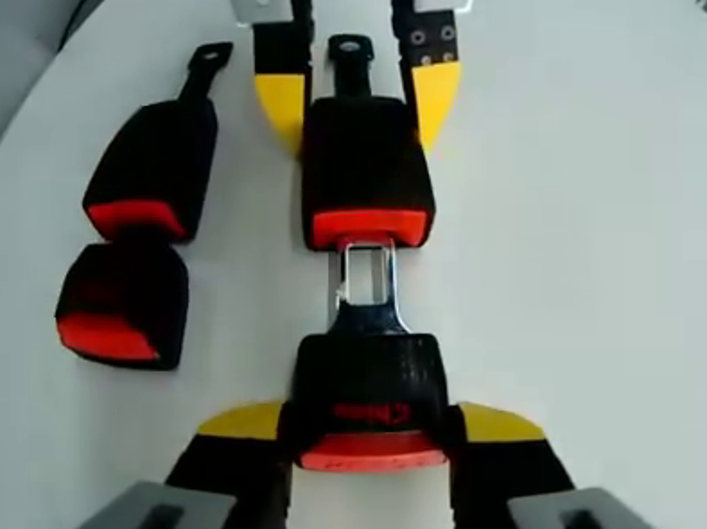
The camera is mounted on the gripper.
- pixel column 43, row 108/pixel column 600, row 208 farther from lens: Pixel column 43, row 108.
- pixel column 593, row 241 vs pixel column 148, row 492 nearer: Pixel column 148, row 492.
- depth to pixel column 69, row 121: 0.195 m.
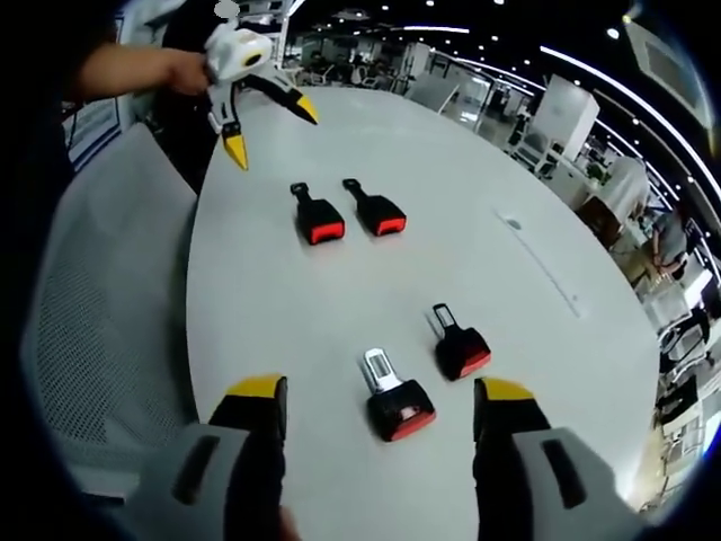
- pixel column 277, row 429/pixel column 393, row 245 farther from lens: Pixel column 393, row 245.
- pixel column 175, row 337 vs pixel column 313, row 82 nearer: Pixel column 175, row 337.
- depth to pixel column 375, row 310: 0.263 m.
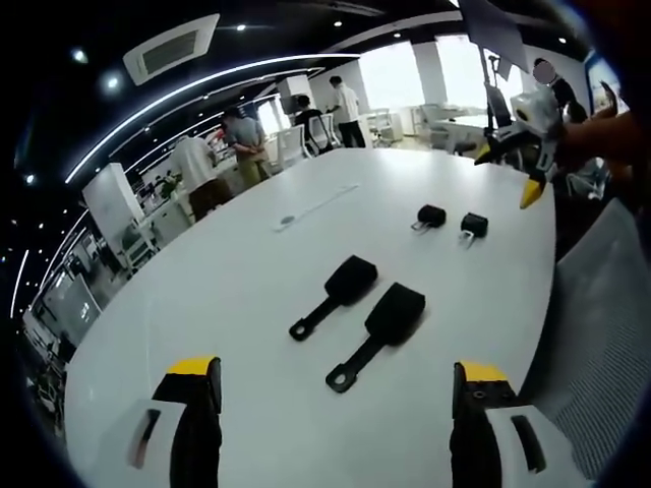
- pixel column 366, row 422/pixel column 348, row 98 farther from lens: Pixel column 348, row 98.
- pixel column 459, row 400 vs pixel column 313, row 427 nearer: Pixel column 459, row 400.
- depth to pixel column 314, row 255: 0.426 m.
